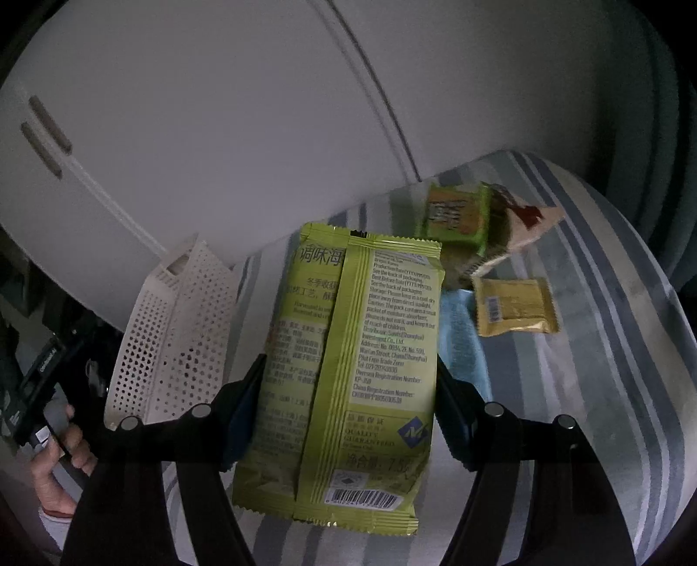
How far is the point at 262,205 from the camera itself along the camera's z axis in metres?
0.37

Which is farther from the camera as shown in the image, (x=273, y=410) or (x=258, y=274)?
(x=258, y=274)

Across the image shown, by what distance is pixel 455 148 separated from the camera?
12.53 inches

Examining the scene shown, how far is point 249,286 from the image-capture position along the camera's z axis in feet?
1.39

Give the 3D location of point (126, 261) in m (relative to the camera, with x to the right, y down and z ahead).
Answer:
(-0.453, -0.051, 0.404)

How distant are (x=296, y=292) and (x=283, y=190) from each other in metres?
0.30

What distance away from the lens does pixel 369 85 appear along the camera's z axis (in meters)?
0.25

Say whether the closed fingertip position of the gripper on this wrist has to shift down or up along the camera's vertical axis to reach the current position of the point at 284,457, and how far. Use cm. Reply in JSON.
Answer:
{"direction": "down", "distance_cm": 2.2}

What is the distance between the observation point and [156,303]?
397mm

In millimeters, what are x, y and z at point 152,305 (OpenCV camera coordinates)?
(-356, 35, 390)

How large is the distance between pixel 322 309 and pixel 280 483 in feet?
0.22

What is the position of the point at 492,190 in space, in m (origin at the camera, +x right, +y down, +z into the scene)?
(0.136, -0.092, 0.219)

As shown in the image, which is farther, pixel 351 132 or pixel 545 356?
pixel 351 132

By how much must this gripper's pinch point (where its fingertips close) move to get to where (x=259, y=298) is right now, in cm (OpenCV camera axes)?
(-14.1, -1.8, 27.4)

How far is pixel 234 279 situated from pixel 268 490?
0.37 meters

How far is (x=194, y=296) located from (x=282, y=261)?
0.15 metres

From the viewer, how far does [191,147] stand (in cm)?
27.6

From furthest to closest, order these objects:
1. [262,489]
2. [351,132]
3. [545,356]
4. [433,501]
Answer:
[351,132]
[545,356]
[433,501]
[262,489]

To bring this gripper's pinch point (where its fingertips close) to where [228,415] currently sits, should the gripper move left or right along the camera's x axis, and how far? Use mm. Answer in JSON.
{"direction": "left", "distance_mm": 38}

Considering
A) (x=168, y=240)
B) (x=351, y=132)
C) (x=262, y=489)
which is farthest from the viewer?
(x=168, y=240)

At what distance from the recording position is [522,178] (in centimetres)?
29.4

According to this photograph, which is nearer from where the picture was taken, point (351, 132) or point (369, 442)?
point (369, 442)

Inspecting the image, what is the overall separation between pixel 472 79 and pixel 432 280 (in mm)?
313

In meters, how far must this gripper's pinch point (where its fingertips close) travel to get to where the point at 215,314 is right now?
0.28

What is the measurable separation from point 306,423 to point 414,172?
14.02 inches

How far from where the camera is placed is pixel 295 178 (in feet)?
1.12

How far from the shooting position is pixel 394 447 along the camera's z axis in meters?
0.08
